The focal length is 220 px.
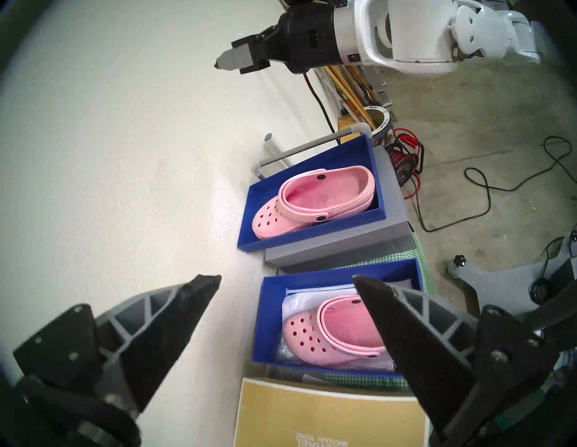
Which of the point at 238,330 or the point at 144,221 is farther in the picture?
the point at 238,330

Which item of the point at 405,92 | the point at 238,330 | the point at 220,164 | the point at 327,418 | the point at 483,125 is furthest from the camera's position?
the point at 405,92

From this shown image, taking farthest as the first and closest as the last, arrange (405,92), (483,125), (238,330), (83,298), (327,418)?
1. (405,92)
2. (483,125)
3. (238,330)
4. (327,418)
5. (83,298)

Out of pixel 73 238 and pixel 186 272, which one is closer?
pixel 73 238

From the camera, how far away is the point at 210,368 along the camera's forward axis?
0.365m

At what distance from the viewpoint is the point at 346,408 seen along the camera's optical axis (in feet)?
0.821

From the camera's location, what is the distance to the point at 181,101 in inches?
16.27

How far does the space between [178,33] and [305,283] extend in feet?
2.073

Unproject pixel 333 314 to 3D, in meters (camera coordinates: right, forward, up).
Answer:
(0.082, 0.374, -0.162)

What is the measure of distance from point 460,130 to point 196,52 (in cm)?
177.1

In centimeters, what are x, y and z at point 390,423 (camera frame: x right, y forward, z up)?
(12.5, 21.5, -24.4)

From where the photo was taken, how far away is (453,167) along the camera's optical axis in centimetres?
130.4

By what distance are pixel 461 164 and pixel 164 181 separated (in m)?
1.668

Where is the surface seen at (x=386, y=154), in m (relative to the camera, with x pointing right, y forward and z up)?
(0.188, 0.400, 0.129)

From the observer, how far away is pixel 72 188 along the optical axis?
23.6 centimetres

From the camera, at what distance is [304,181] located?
393 millimetres

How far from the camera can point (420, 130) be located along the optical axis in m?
1.583

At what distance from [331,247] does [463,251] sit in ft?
3.603

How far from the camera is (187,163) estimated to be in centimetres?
40.7

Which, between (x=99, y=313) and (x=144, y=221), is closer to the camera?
(x=99, y=313)

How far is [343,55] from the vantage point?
216 millimetres

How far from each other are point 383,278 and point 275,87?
0.767 m

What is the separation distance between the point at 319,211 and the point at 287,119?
2.038 feet
